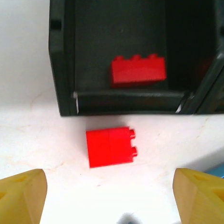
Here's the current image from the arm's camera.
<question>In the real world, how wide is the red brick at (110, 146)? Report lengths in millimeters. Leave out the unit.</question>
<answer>38</answer>
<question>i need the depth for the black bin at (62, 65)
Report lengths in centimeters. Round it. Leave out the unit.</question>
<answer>12</answer>
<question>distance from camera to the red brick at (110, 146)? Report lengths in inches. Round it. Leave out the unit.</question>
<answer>6</answer>
